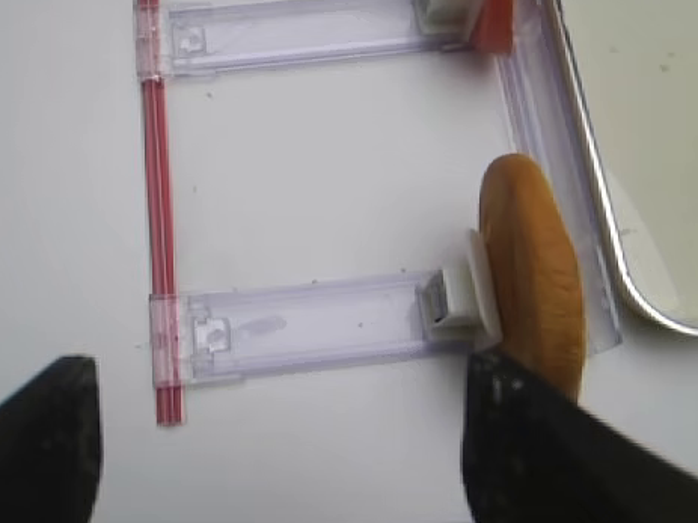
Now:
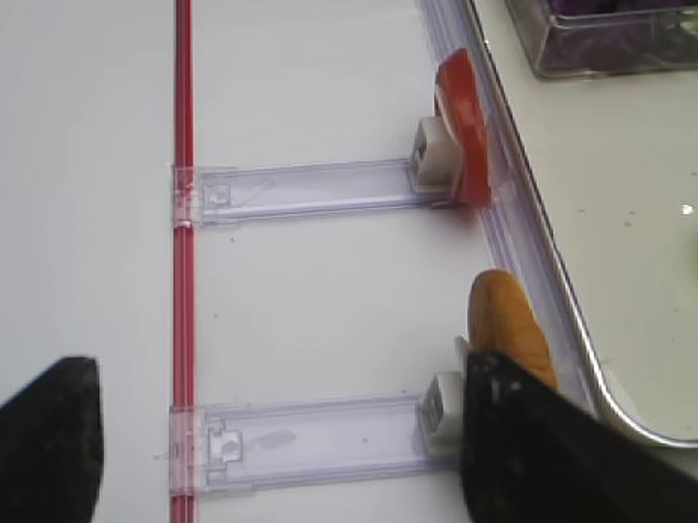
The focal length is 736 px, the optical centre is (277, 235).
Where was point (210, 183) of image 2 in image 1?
[180, 24]
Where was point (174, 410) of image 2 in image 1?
[153, 298]
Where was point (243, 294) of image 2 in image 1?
[225, 162]
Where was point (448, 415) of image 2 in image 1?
[453, 313]
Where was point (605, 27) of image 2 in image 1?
out of view
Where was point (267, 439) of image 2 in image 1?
[256, 326]
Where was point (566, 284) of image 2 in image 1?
[591, 147]
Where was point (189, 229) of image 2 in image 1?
[158, 84]
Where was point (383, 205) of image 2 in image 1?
[385, 50]
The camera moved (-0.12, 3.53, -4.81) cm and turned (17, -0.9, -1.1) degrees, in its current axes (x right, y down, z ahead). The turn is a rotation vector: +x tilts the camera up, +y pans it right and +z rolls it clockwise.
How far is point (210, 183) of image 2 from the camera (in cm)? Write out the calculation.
In image 1: (180, 24)
Lens distortion: small
Without the rotation = (180, 24) rotated by (-17, 0.9, 1.1) degrees = (197, 246)
Shift in y = 246 - 183 = 63 px
Pixels from centre = 246 - 235 = 11 px
Depth = (focal length * move down - pixels from centre * move ahead) / shift = (736 * 3.53 - 11 * (-4.81)) / 63 = (2598.08 - (-52.91)) / 63 = 2650.99 / 63 = 42.1 cm
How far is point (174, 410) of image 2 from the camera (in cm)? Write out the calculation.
In image 1: (153, 298)
Lens distortion: small
Without the rotation = (153, 298) rotated by (-17, 0.9, 1.1) degrees = (153, 528)
Shift in y = 528 - 410 = 118 px
Pixels from centre = 528 - 235 = 293 px
Depth = (focal length * move down - pixels from centre * move ahead) / shift = (736 * 3.53 - 293 * (-4.81)) / 118 = (2598.08 - (-1409.33)) / 118 = 4007.41 / 118 = 34.0 cm
